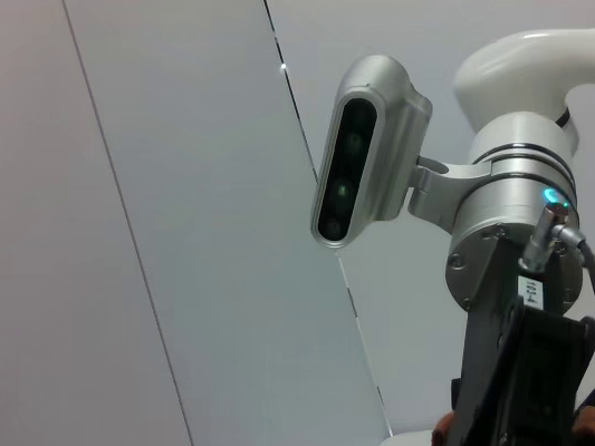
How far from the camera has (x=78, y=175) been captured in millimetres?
557

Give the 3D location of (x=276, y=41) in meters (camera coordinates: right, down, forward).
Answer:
(-0.030, -0.251, 0.949)

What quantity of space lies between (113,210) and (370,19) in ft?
1.551

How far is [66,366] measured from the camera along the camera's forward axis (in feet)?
1.621

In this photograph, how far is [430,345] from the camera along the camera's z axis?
0.909 meters

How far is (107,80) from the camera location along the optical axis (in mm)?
620

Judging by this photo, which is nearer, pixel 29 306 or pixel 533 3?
pixel 29 306

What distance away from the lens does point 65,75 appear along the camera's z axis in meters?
0.575

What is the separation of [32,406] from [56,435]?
2.8cm

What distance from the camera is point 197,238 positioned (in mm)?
674

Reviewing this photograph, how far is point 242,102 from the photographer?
82.6 centimetres

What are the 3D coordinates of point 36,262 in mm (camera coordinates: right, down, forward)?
(-192, 29, 496)

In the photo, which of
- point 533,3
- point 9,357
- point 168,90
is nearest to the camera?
point 9,357

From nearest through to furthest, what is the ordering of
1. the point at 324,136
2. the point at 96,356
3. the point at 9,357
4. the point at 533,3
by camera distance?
the point at 9,357 → the point at 96,356 → the point at 533,3 → the point at 324,136

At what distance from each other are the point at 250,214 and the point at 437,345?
0.322m

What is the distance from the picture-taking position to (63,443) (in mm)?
474

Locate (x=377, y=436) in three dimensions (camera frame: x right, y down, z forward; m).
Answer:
(0.107, 0.286, 0.909)

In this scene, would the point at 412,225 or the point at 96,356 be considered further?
the point at 412,225

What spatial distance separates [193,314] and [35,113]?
229 millimetres

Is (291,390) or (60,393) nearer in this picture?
(60,393)

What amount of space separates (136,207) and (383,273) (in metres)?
0.420

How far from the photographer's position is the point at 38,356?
1.561 feet

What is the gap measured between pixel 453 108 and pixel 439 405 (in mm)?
389
